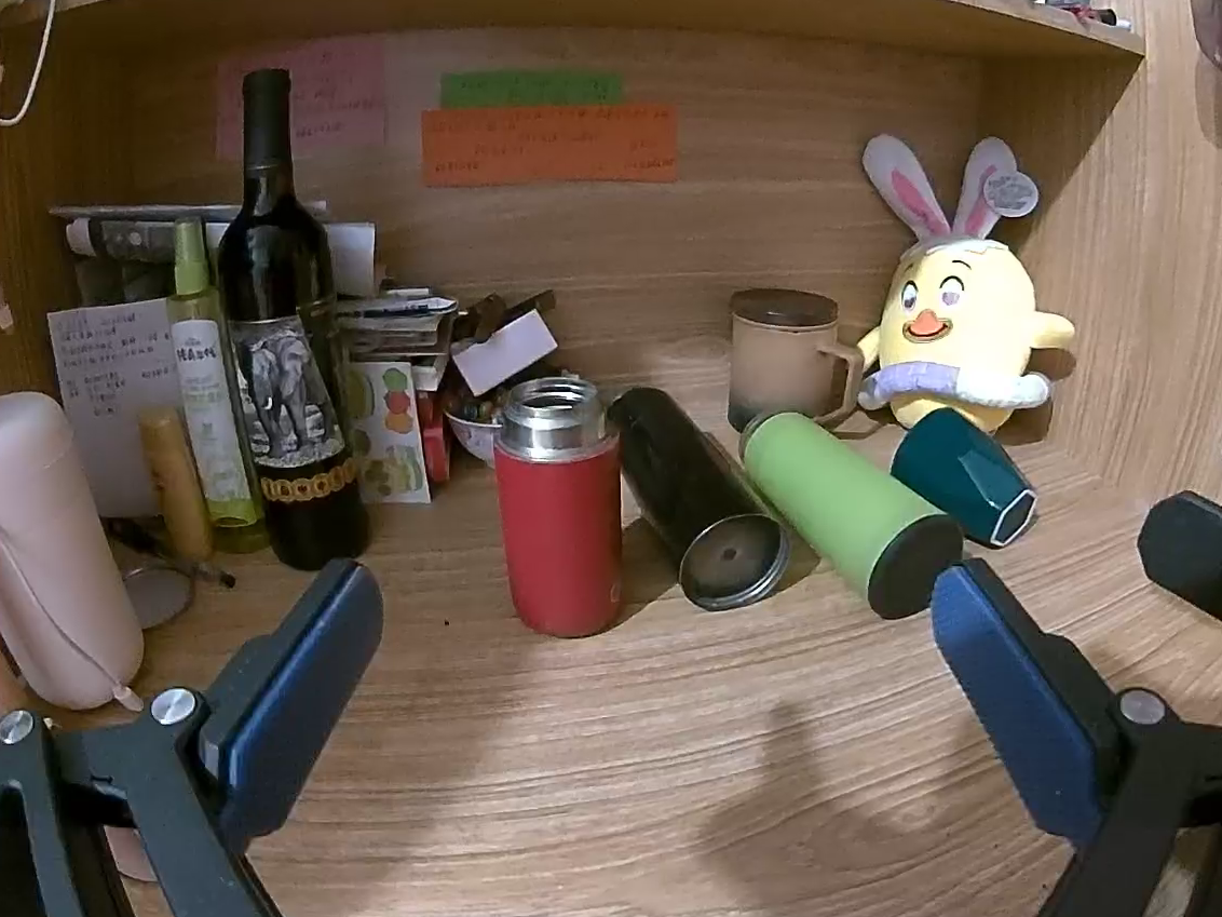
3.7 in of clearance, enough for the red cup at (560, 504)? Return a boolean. true
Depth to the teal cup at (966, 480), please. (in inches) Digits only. 15.5
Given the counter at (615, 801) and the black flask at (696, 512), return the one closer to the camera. counter
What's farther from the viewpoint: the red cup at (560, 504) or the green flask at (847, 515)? green flask
